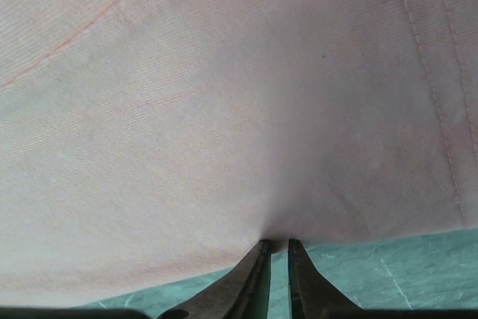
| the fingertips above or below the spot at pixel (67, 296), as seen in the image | above |
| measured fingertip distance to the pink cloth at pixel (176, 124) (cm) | 7 |
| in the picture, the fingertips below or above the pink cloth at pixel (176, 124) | below |
